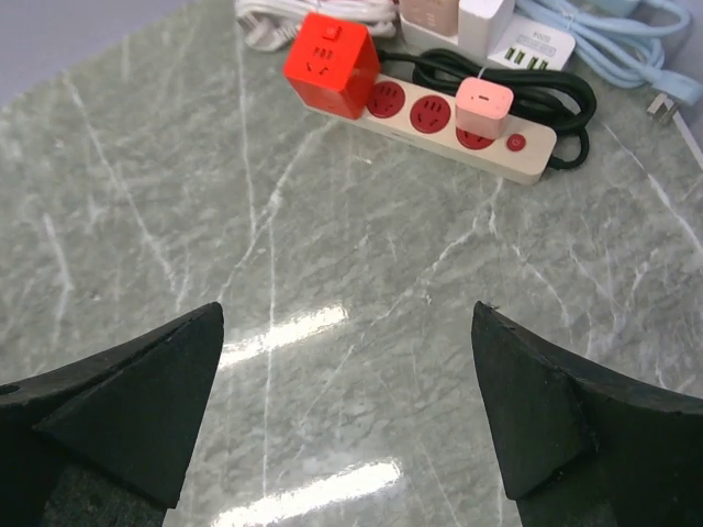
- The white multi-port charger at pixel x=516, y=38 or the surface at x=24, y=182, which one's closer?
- Looks like the white multi-port charger at pixel x=516, y=38.
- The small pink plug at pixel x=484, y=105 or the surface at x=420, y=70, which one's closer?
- Looks like the small pink plug at pixel x=484, y=105.
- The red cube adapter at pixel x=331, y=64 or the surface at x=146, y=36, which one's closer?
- Looks like the red cube adapter at pixel x=331, y=64.
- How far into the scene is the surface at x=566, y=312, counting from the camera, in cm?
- Depth: 37.7 cm.
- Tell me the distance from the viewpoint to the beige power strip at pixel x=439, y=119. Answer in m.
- Around 0.391 m.
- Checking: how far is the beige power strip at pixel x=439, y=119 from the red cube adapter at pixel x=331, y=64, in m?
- 0.108 m
